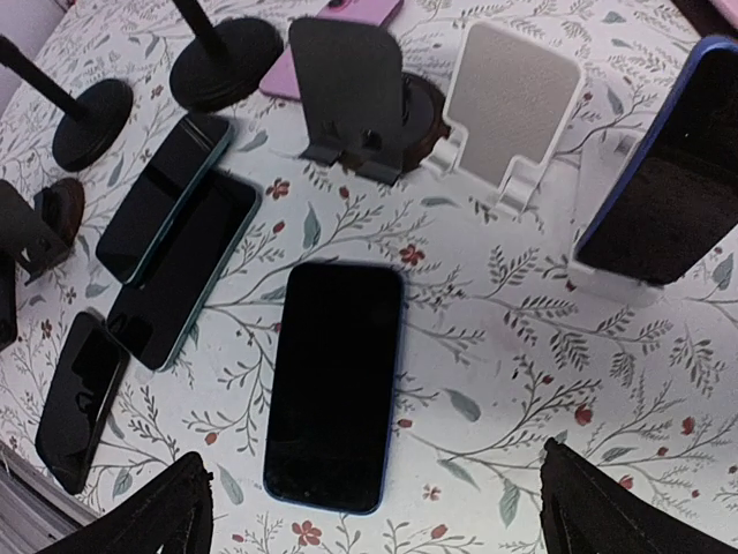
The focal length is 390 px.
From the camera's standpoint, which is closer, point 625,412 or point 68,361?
point 625,412

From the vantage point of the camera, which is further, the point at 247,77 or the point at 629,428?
the point at 247,77

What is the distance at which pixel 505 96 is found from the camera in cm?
18.0

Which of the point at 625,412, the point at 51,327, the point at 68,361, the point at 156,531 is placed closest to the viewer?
the point at 156,531

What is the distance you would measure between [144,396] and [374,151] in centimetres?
23.0

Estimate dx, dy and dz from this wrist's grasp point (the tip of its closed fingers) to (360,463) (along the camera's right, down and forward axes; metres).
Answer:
(-0.007, 0.053, 0.110)

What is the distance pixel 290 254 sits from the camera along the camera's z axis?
0.251m

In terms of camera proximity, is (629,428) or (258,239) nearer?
(629,428)

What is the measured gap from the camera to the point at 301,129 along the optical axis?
276 mm

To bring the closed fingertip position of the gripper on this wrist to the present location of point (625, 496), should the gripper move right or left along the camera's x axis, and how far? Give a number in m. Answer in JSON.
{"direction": "right", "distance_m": 0.051}

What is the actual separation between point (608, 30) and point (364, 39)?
10.41 inches

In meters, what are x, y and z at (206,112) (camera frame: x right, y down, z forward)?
(-0.139, -0.138, 0.296)

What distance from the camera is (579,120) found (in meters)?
0.246

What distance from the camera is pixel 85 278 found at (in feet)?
0.906

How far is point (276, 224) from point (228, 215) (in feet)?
0.114

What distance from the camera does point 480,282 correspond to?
228 millimetres

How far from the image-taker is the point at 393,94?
0.188 m

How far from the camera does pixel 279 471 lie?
20.8 cm

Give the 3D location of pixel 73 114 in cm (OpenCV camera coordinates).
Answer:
(-30.1, -16.2, 29.6)

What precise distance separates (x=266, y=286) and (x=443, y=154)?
138 millimetres

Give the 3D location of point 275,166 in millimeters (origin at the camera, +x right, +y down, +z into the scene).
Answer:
(-69, -78, 271)

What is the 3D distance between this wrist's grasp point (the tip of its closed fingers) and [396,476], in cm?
13.0

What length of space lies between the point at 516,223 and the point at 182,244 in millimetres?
225

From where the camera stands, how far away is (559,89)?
0.161m

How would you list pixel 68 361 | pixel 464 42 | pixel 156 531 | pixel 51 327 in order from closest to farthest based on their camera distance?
pixel 156 531 < pixel 464 42 < pixel 68 361 < pixel 51 327

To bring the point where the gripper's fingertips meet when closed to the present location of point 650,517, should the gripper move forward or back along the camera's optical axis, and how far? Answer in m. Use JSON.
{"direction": "back", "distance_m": 0.042}

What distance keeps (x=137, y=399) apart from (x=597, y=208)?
340 mm
